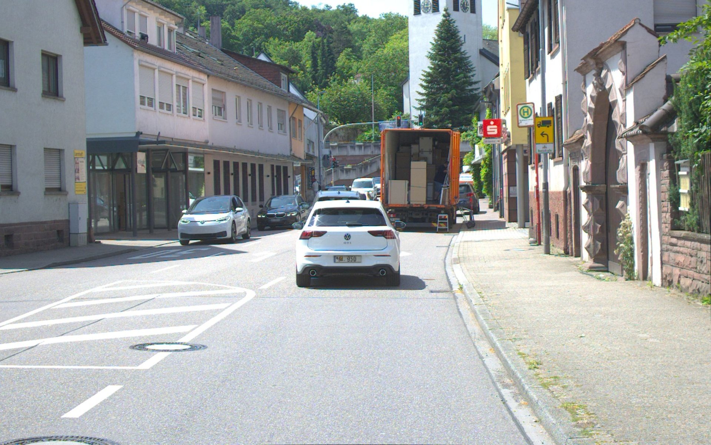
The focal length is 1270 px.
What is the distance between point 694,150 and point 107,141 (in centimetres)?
3279

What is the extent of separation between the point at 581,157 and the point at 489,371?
57.8ft

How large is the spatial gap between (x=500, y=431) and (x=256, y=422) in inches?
65.3

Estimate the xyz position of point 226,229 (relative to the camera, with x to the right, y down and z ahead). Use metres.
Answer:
(-4.08, 0.38, 40.94)

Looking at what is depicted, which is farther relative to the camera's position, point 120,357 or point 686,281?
point 686,281

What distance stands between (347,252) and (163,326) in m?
5.82

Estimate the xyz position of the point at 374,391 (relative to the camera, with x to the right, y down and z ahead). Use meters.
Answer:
(0.17, 1.36, 10.03)

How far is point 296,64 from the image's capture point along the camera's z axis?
253 feet

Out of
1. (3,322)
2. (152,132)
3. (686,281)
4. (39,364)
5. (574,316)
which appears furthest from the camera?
(152,132)

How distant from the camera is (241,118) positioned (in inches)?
2402

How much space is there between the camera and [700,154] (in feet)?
53.7

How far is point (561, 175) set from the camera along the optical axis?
3269cm

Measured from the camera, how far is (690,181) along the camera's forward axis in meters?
17.2

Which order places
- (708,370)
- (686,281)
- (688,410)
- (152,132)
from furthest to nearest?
(152,132), (686,281), (708,370), (688,410)

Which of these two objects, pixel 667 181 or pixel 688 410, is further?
pixel 667 181

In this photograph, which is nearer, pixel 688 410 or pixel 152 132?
pixel 688 410

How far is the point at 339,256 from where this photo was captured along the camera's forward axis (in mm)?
20345

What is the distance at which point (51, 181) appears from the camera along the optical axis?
37.7 metres

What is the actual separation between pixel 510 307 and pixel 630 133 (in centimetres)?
654

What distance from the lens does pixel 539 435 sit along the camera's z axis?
27.0ft

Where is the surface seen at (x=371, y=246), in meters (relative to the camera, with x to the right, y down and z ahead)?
(0.30, 0.45, 20.36)

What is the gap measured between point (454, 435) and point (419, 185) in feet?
133

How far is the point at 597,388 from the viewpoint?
9.52 metres
